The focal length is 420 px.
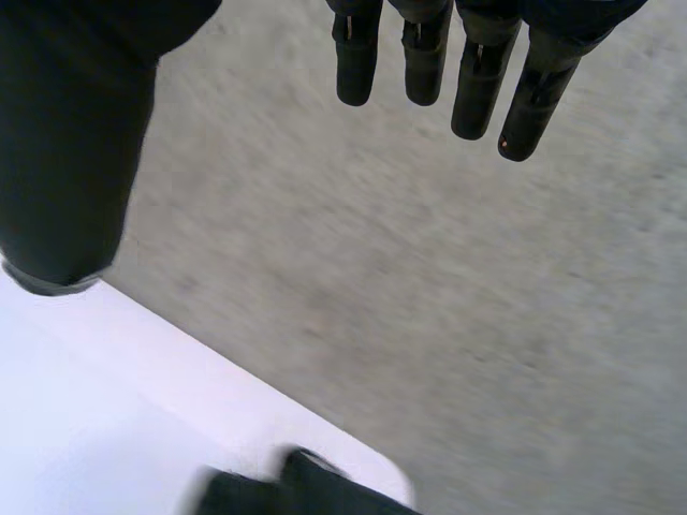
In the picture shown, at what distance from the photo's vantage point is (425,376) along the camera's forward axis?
636mm

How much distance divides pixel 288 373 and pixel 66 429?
32.2 cm

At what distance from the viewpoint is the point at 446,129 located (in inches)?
23.08

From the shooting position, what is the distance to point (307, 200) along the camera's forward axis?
621 mm

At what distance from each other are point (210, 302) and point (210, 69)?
1.140 ft

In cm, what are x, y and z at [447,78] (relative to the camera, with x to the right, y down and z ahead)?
(14.7, -24.0, 57.7)

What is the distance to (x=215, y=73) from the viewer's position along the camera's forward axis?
2.010 ft

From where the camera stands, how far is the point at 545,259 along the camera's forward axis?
595 millimetres

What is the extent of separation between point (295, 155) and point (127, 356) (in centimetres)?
35.3

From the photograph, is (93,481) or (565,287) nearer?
(93,481)

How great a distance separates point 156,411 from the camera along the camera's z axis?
476 millimetres

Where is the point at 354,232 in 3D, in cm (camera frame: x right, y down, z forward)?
(2.2, -3.2, 62.0)

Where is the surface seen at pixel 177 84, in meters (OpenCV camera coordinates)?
(-0.239, -0.251, 0.621)

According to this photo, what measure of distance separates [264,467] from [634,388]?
52.9 centimetres

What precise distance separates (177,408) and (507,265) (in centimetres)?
47.4

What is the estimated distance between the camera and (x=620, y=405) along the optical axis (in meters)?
0.61

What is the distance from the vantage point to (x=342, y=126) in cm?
60.2

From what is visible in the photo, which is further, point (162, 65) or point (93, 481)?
point (162, 65)

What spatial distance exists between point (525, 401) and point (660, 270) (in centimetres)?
26.2

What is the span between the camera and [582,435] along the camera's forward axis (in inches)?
24.47
